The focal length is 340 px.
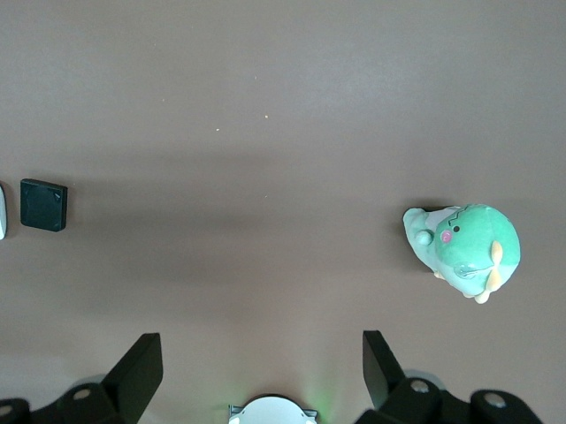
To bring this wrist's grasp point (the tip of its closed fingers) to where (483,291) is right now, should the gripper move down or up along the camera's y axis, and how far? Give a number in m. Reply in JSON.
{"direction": "down", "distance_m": 0.043}

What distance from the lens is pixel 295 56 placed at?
0.528 metres

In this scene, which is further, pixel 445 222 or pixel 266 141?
pixel 266 141

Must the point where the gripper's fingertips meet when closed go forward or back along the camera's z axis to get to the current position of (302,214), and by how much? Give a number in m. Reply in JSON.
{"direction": "forward", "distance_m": 0.438}

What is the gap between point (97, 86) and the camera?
0.548m

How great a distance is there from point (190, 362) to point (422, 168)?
0.585 meters

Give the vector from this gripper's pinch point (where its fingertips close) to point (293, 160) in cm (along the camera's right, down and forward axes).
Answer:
(2.4, -14.9, 41.1)

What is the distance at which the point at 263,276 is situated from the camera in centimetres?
63.8

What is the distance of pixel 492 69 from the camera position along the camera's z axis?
0.526 metres

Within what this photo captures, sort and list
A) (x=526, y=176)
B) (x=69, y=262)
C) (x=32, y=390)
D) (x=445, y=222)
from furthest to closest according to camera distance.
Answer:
(x=32, y=390) → (x=69, y=262) → (x=526, y=176) → (x=445, y=222)

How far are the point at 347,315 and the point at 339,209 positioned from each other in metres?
0.214

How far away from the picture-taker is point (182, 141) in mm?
570

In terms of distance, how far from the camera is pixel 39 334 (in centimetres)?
68.9

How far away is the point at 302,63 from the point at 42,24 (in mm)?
404

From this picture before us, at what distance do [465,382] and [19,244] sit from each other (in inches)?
36.05

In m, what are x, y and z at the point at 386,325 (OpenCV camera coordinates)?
(0.198, 0.218, 0.662)

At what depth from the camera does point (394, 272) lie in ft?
2.065

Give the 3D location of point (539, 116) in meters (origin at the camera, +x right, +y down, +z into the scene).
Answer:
(0.408, -0.156, 0.544)

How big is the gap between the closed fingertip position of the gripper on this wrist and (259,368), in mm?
597

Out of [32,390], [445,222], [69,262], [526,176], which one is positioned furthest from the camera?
[32,390]

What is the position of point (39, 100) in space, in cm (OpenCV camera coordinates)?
(-40.3, -18.6, 55.6)

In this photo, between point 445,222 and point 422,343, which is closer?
point 445,222

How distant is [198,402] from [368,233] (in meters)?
0.513

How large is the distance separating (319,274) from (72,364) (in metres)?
0.553

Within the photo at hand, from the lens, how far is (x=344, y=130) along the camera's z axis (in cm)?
55.8

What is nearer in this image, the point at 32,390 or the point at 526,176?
the point at 526,176

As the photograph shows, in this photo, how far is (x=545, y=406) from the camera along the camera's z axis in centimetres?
70.9
